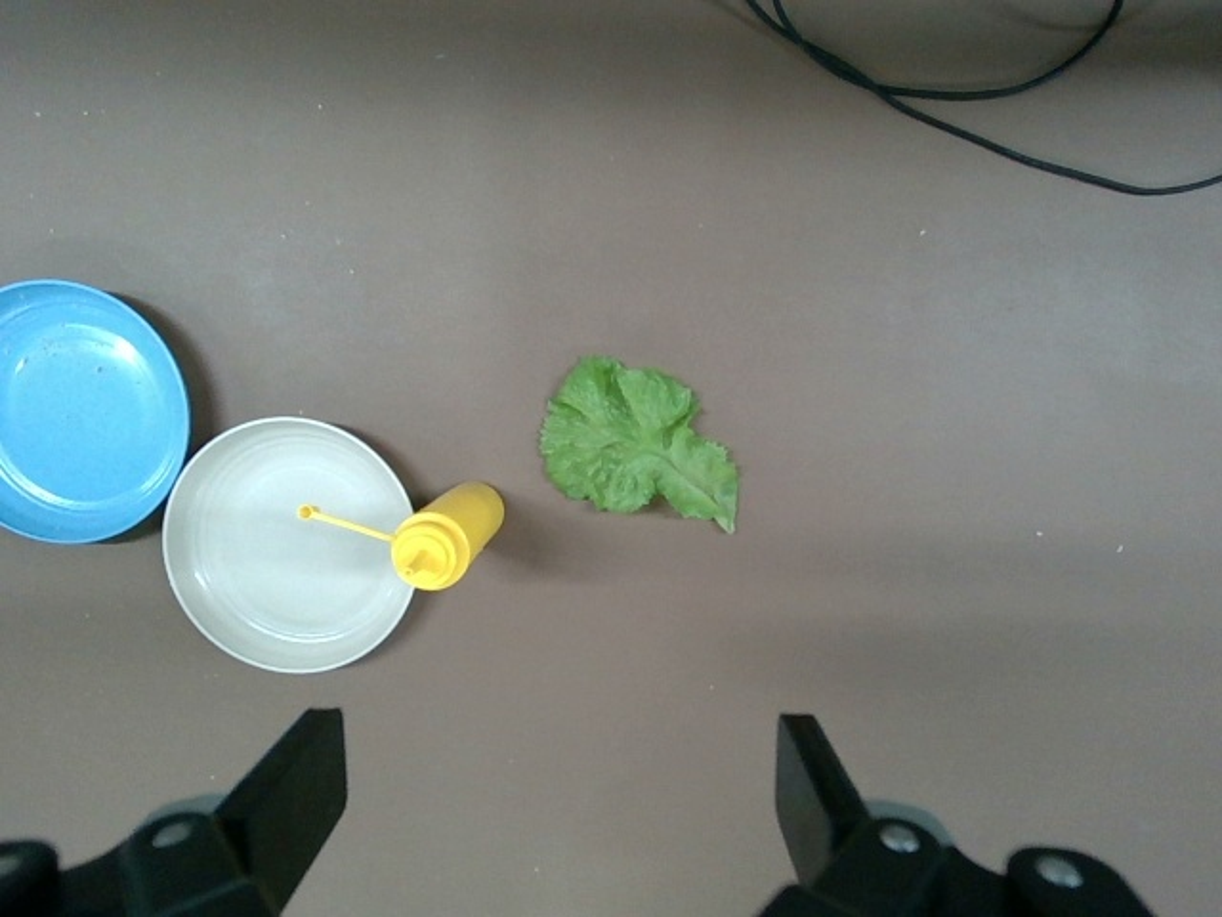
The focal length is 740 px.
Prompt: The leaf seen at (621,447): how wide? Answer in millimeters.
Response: 140 mm.

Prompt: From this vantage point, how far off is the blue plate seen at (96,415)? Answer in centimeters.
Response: 56.5 cm.

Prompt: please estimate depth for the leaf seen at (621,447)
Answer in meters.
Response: 0.557 m.

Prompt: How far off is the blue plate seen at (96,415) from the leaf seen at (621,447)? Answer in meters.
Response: 0.406 m.

